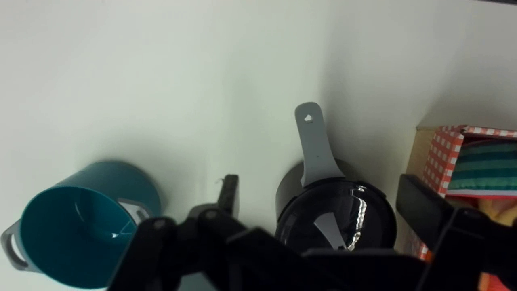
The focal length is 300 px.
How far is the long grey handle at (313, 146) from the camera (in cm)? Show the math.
Physical size ≈ 7.5 cm
Opposite edges: (303, 103), (322, 179)
Size in pixels = √((322 − 303)² + (179 − 103)²) = 78 px
Depth = focal length × physical size / size in pixels = 300 × 7.5 / 78 = 28.8 cm
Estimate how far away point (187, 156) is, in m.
0.345
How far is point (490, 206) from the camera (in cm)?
32.5
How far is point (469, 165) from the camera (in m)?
0.273
